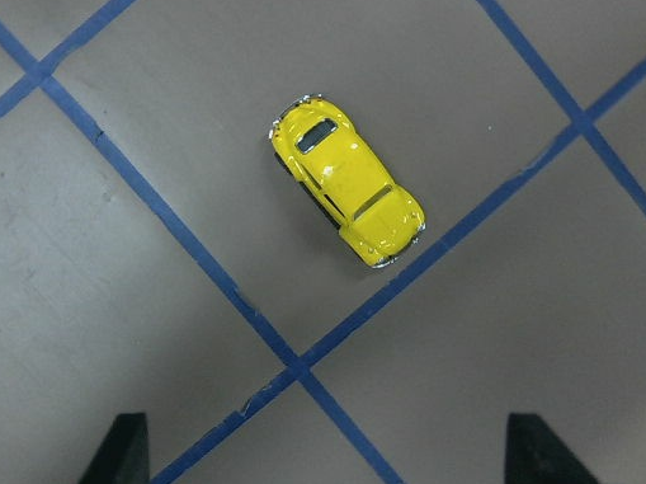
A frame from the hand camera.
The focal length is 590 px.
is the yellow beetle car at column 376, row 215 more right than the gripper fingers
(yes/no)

yes

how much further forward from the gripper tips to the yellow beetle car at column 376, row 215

0.190 meters

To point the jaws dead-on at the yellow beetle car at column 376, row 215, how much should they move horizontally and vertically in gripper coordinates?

0.046 meters to the right / 0.039 meters up

